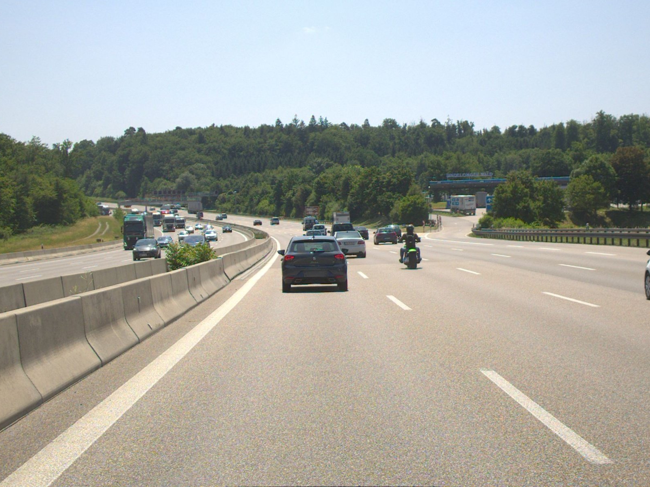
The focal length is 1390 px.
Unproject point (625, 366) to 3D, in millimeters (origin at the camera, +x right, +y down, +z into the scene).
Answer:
(3600, 1470, 16683)

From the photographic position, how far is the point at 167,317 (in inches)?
901

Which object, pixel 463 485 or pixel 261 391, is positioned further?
pixel 261 391

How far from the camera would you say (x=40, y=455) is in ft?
33.4

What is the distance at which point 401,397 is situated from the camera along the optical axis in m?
13.6

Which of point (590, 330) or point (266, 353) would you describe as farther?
point (590, 330)

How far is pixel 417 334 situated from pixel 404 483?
43.6 ft

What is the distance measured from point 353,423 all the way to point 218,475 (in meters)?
2.76

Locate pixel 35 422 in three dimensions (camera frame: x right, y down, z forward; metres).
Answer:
(-2.39, 1.46, 11.47)

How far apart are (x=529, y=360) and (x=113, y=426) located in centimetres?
726

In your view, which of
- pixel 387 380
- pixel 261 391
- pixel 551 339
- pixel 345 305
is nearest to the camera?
pixel 261 391

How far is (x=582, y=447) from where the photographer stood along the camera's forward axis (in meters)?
10.5

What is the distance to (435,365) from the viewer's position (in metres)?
17.0

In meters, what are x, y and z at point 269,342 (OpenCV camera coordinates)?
(-0.85, 1.50, 21.25)

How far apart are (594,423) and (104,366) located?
6.02 m

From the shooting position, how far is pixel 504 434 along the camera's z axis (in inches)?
439

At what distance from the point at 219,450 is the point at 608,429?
10.7 ft

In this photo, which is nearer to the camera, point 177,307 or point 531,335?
point 531,335

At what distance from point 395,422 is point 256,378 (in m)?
4.01

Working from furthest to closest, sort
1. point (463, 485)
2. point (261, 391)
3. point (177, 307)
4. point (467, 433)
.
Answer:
point (177, 307), point (261, 391), point (467, 433), point (463, 485)

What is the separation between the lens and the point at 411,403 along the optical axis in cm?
1317

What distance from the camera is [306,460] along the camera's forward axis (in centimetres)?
988

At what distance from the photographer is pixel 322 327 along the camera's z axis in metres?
24.3
